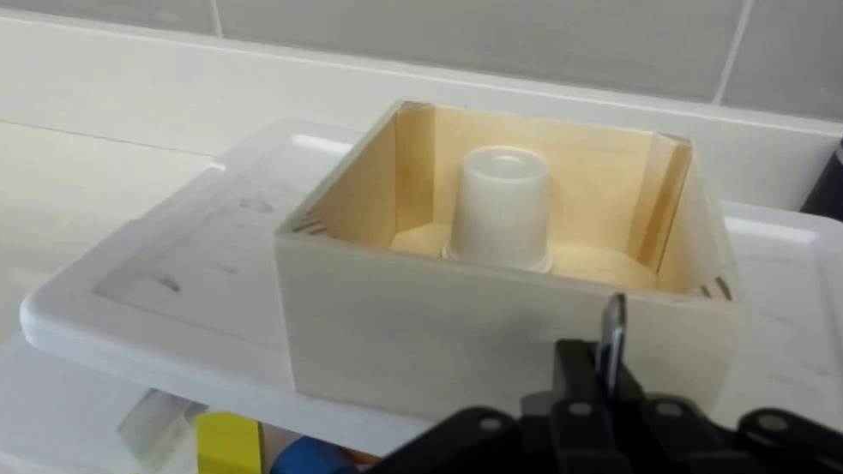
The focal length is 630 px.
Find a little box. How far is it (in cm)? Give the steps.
Location: (424, 333)
Edge pixels: (277, 266), (731, 248)
Apparent size = sqrt((731 - 277)^2 + (266 - 248)^2) = 454 px
Physical size: about 13.7 cm
Distance = focal length * physical size / apparent size = 630 * 13.7 / 454 = 19.0 cm
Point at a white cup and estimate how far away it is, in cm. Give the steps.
Location: (500, 219)
Edge pixels: (458, 200), (547, 212)
Apparent size = sqrt((547 - 458)^2 + (212 - 200)^2) = 90 px
Physical size: about 3.8 cm
Distance = focal length * physical size / apparent size = 630 * 3.8 / 90 = 26.6 cm
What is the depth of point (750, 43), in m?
0.47
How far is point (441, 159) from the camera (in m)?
0.29
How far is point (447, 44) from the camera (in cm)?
50.9
